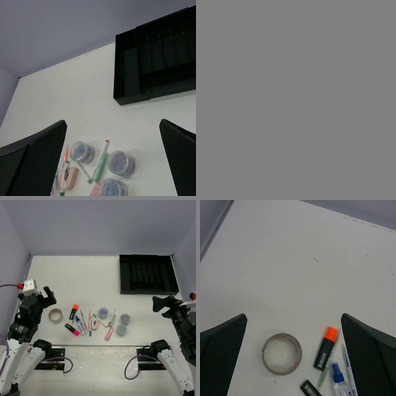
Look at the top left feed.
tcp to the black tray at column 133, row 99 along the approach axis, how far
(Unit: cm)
24.9 cm.
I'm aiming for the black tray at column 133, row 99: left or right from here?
Right.
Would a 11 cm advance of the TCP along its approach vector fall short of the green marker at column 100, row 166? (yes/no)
No.
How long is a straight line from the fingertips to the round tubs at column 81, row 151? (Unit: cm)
36.4 cm.
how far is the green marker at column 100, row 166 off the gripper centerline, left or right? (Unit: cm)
Left by 3.8 cm.
